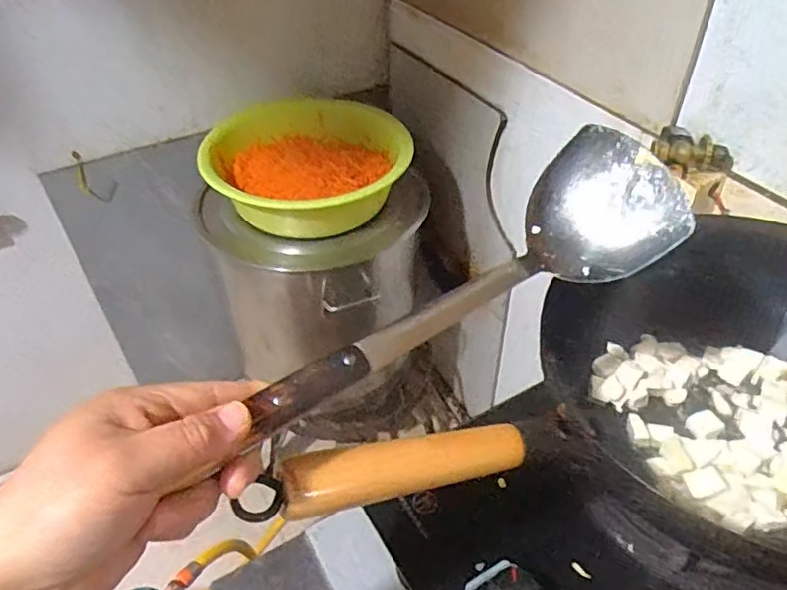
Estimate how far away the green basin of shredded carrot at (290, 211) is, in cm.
117.2
